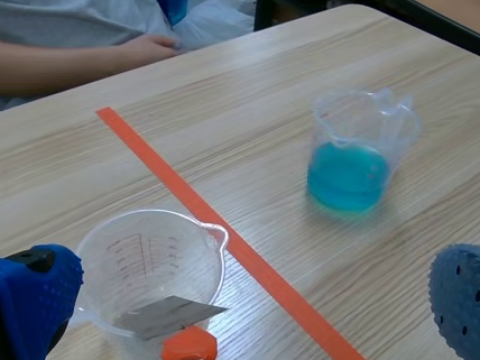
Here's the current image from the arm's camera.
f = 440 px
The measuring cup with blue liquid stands 8 cm high.
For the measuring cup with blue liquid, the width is 9 cm.
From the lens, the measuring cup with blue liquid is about 44 cm away.
